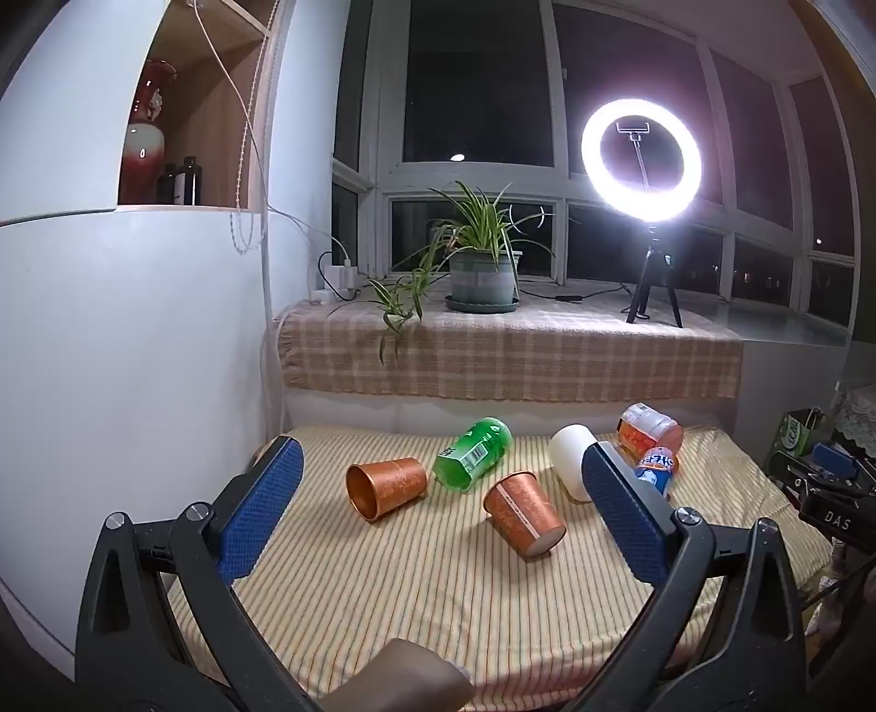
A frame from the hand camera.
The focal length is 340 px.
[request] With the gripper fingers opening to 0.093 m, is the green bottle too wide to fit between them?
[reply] Nope
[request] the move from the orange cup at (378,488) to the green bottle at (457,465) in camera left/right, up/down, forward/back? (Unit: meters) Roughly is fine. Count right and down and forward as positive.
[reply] +0.09, -0.01, +0.06
